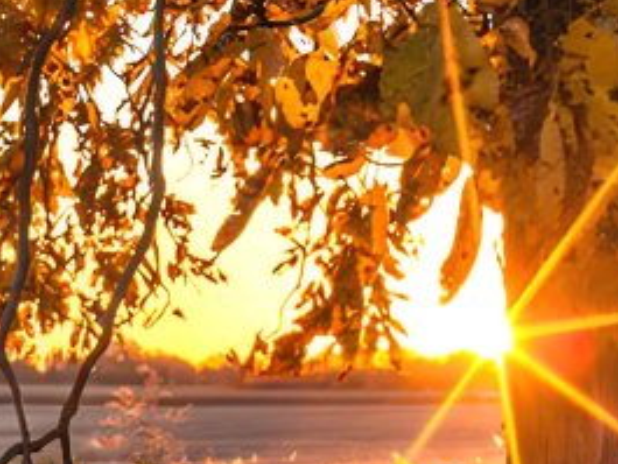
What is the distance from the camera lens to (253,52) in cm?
231

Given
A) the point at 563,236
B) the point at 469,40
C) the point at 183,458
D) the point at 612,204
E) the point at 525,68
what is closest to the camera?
the point at 469,40

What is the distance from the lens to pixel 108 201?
16.9 ft

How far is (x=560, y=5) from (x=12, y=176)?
1.42m

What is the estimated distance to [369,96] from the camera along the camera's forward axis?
219 cm

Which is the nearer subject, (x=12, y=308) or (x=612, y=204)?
(x=12, y=308)

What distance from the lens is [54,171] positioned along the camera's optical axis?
180 inches

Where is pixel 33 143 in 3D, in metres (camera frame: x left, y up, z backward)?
(0.34, 0.11, -1.85)

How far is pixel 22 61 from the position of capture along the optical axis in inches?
137

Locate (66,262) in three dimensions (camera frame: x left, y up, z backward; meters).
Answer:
(0.96, -0.12, -5.90)

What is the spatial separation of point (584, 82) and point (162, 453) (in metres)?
10.9

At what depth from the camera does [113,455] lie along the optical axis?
18.8m

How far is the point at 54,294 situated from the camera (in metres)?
5.69

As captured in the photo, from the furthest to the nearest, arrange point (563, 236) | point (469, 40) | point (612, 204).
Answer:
point (563, 236)
point (612, 204)
point (469, 40)

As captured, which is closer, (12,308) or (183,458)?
(12,308)

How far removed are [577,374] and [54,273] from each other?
9.88 ft

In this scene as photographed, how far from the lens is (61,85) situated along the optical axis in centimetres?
446

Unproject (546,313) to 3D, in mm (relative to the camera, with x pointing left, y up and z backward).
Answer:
(-499, -171, -3247)

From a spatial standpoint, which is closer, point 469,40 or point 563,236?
point 469,40

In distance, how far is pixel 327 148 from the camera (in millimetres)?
2093

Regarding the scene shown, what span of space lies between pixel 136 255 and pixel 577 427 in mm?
1802

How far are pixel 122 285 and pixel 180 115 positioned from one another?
2.05 metres

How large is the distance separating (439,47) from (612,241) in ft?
2.24
